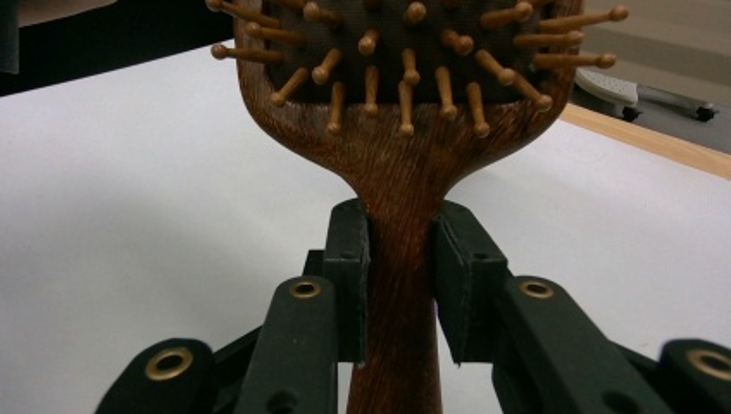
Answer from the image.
<question>Which of pixel (619,275) and pixel (109,83) is the camera farther from? Answer in a sentence.</question>
<answer>That's pixel (109,83).</answer>
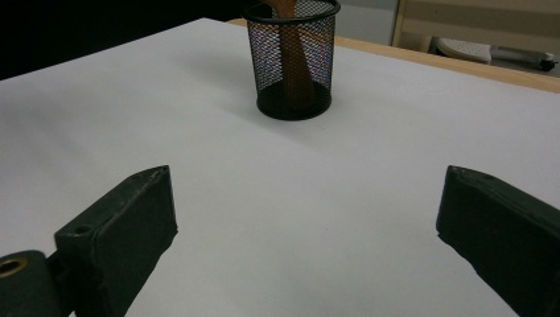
<question>Which of pixel (83,106) and pixel (432,221) is the camera farther from? Answer in a sentence.</question>
<answer>That's pixel (83,106).</answer>
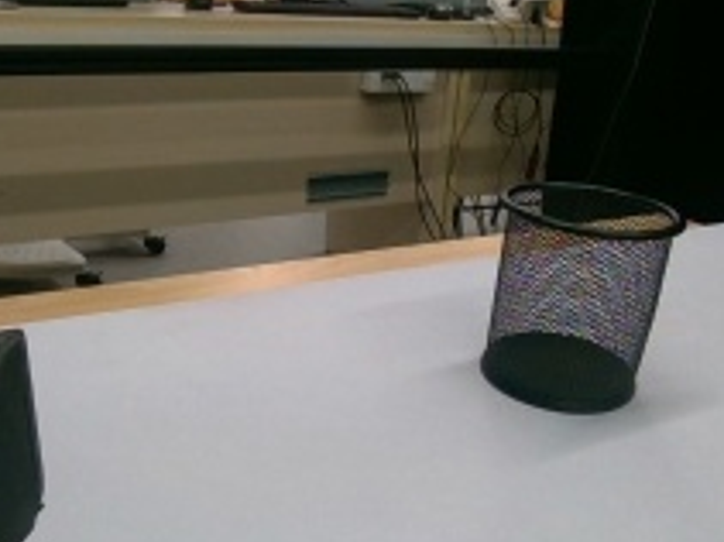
<question>Which of pixel (355,307) and pixel (379,245) is the camera farther from? Answer in a sentence.</question>
<answer>That's pixel (379,245).</answer>
